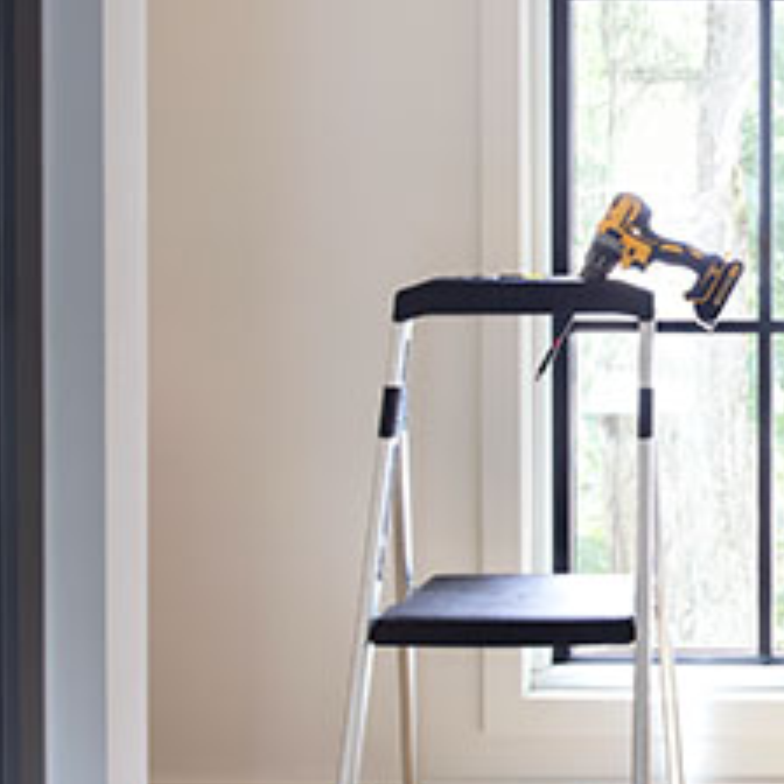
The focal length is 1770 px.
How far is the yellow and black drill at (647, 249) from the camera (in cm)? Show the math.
Endpoints: (593, 230), (736, 286)
Physical size ≈ 24.9 cm
Apparent size = √((736 - 593)² + (286 - 230)²) = 154 px
Depth = focal length × physical size / apparent size = 1770 × 24.9 / 154 = 286.2 cm
